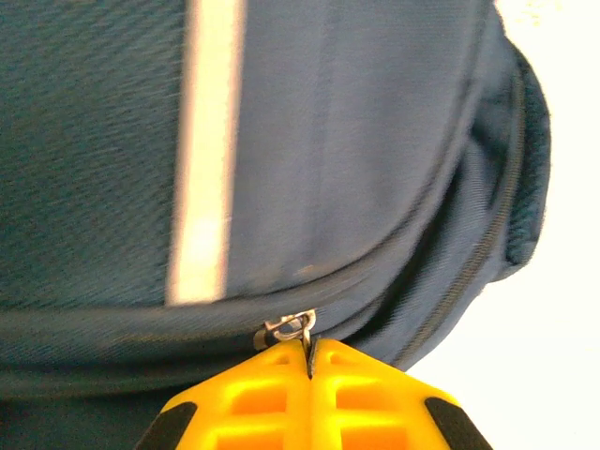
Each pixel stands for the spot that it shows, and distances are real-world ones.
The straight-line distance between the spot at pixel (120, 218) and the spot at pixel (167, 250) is 1 cm.
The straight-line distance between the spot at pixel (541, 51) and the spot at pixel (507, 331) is 22 cm.
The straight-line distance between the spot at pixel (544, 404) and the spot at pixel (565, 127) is 19 cm.
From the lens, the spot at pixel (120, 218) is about 7 cm away.
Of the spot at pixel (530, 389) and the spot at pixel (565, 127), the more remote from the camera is the spot at pixel (565, 127).
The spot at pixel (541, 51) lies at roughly 28 cm from the camera.
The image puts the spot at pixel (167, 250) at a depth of 8 cm.
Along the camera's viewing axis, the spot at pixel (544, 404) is 19 cm out.
